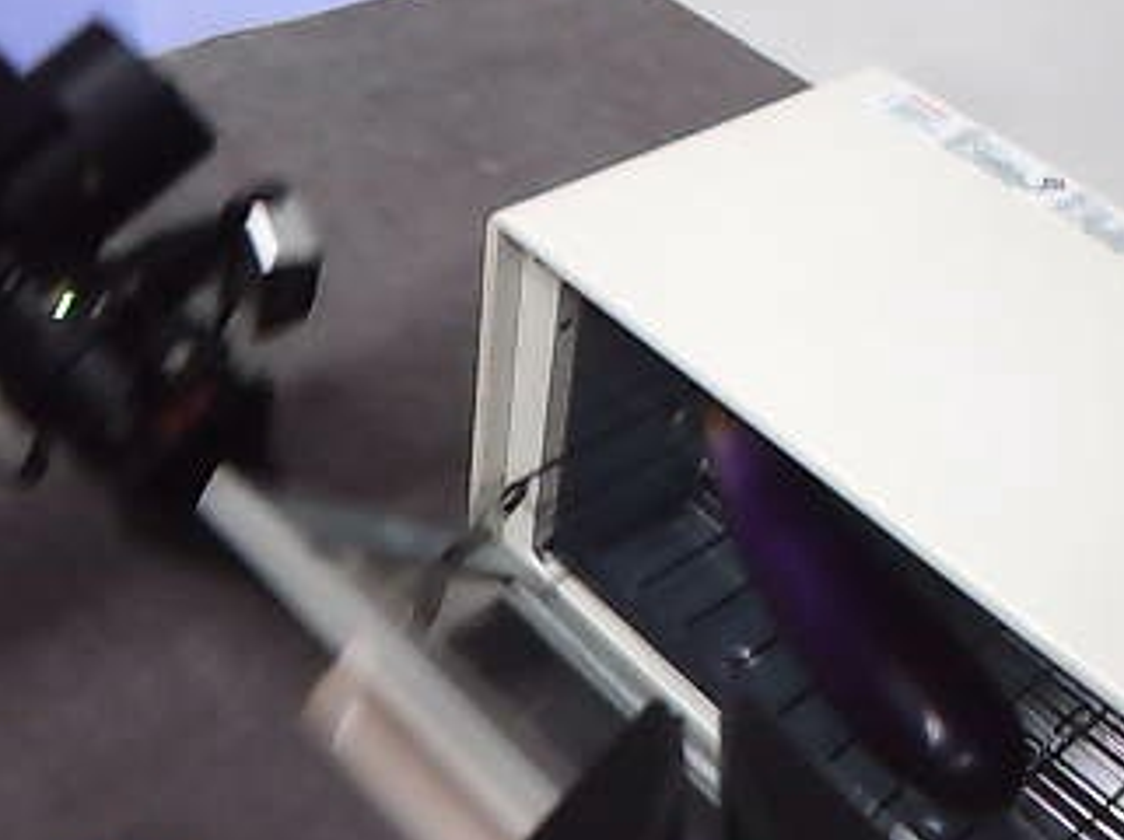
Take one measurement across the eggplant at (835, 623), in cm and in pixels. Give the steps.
Real size ≈ 4.7 cm
Edges: (799, 656), (896, 571)
Apparent size = √((896 − 799)² + (656 − 571)²) = 129 px
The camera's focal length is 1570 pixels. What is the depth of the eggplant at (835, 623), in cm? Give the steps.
Depth = focal length × real size ÷ apparent size = 1570 × 4.7 ÷ 129 = 57.2 cm
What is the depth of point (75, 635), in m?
0.624
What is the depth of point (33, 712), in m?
0.595
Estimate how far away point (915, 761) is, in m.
0.534
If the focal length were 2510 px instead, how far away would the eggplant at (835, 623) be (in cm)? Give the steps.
Depth = focal length × real size ÷ apparent size = 2510 × 4.7 ÷ 129 = 91.4 cm
